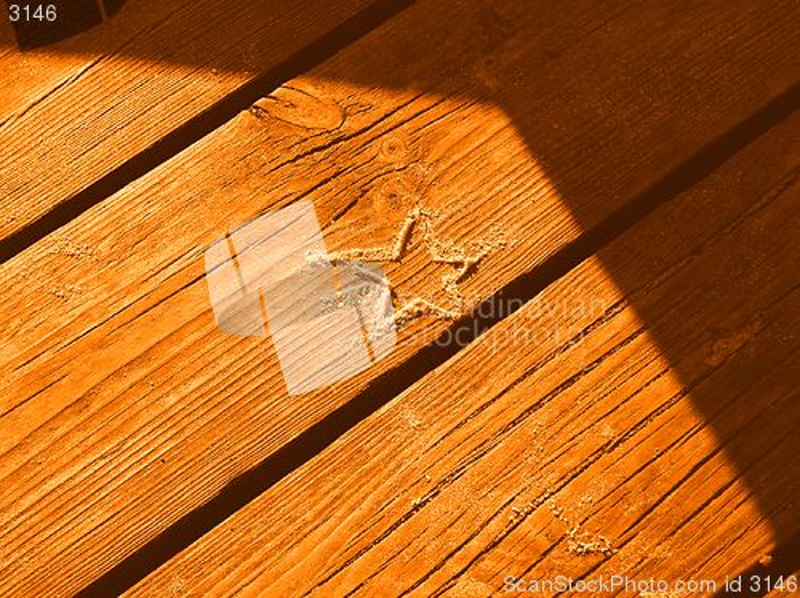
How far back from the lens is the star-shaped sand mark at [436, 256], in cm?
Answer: 28.3 cm.
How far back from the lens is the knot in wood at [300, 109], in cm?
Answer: 28.7 cm.
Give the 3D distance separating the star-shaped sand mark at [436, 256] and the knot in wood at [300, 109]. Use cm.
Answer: 8.8 cm.
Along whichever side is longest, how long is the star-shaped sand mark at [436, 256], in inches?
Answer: 2.7 in.
